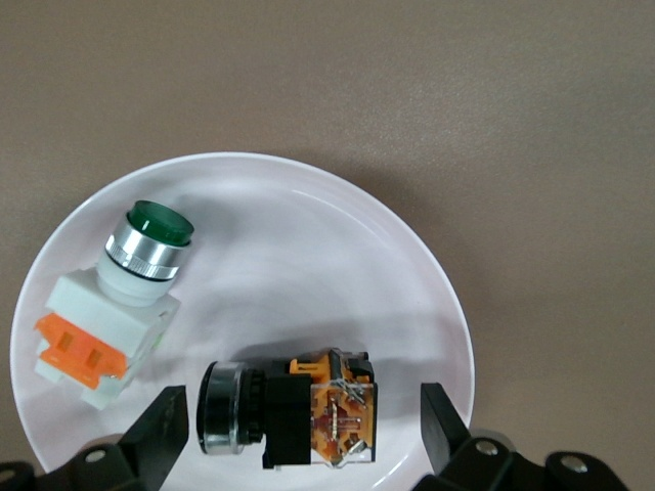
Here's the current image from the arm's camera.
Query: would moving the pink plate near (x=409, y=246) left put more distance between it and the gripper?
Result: No.
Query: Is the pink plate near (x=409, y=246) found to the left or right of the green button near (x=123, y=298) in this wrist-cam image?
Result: Right.
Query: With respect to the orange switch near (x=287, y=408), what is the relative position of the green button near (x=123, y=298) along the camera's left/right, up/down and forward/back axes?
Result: 5.9 centimetres to the left, 4.2 centimetres up and 0.4 centimetres back.
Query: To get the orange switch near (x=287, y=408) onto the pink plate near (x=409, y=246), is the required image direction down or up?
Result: Up.
